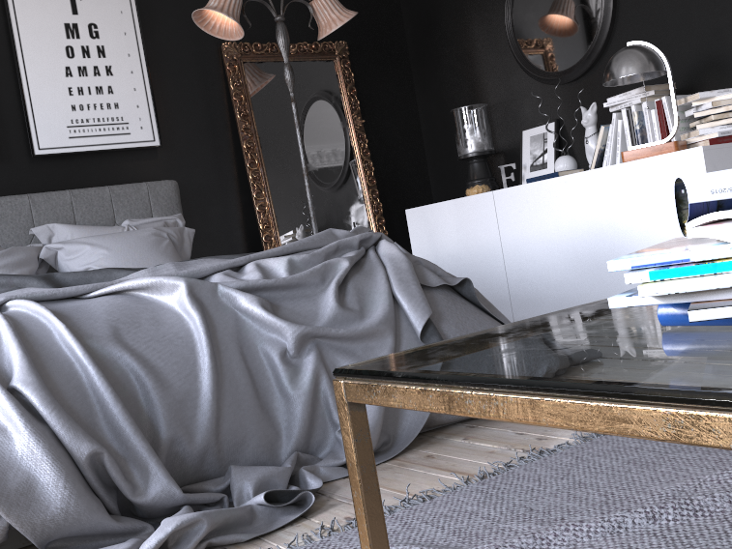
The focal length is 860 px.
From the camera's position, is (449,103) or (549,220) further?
(449,103)

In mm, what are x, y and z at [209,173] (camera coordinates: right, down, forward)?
(-1036, -670, 5712)

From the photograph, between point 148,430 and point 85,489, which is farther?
point 148,430

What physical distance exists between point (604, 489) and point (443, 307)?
3.88 feet

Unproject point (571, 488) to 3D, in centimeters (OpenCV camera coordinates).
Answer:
(51, 54, 213)

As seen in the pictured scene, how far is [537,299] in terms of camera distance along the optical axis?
16.1 feet

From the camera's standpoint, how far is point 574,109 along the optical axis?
5304 millimetres

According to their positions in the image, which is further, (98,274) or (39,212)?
(39,212)

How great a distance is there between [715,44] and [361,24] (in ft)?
9.23

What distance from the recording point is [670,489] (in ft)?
6.49

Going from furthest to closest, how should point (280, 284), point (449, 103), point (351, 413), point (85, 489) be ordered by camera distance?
point (449, 103)
point (280, 284)
point (85, 489)
point (351, 413)

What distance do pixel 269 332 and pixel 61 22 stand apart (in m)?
3.31

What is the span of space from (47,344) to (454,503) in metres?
1.27

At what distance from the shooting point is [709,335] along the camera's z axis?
2.40 feet

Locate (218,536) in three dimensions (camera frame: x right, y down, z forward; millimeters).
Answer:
(-368, 654, 2162)

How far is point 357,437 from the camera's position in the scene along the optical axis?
921 mm

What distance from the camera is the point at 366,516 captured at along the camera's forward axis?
92 centimetres

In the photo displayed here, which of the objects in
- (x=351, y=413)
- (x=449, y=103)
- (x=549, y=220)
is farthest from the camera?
(x=449, y=103)

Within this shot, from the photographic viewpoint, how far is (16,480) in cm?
221

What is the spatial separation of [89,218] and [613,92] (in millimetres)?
3191

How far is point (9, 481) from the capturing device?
7.24 feet

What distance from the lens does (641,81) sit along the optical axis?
14.3ft

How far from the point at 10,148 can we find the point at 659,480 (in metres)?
4.28
